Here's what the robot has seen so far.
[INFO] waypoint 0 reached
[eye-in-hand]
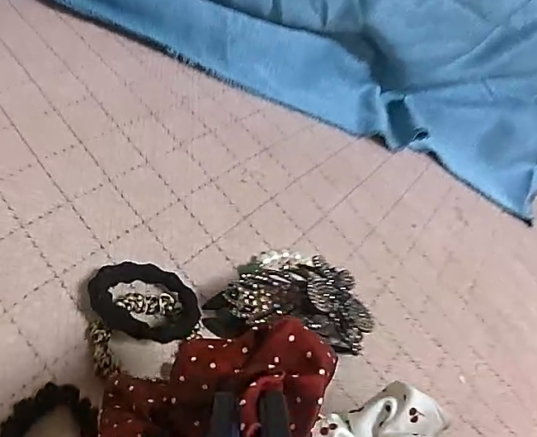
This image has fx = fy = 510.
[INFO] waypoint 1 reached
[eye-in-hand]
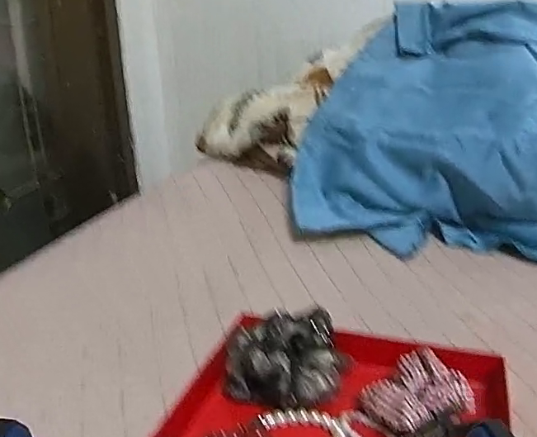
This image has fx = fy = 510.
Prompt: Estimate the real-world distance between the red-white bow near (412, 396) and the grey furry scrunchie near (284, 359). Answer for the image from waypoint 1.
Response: 3.9 inches.

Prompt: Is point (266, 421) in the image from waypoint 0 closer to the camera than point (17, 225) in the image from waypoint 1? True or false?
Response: True.

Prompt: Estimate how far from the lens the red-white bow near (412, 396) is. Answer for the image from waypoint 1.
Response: 13.3 inches.

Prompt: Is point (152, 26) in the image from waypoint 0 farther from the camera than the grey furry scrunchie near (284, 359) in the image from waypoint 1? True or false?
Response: True.

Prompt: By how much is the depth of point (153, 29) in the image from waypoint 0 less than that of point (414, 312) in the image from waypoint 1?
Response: 3.3 inches.

